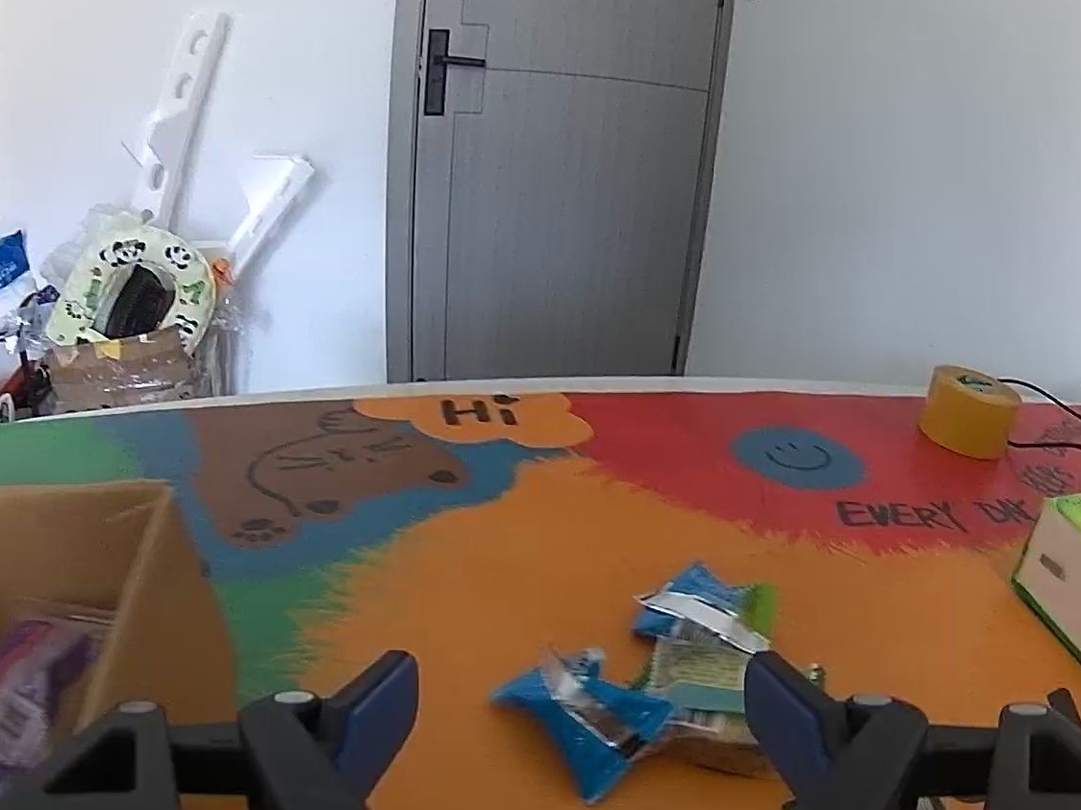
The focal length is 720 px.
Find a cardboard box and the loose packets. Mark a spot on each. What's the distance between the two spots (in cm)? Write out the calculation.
Cardboard box: pixel (14, 563), depth ≈ 18.6 cm
Loose packets: pixel (646, 706), depth ≈ 23.7 cm
Difference across the image ≈ 22.0 cm
Depth difference = 23.7 - 18.6 = 5.1 cm
Straight-line distance = √(difference across the image² + depth difference²) = √(22.0² + 5.1²) = 22.6 cm
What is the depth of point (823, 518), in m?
0.407
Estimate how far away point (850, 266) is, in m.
1.272
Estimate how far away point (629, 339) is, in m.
2.044
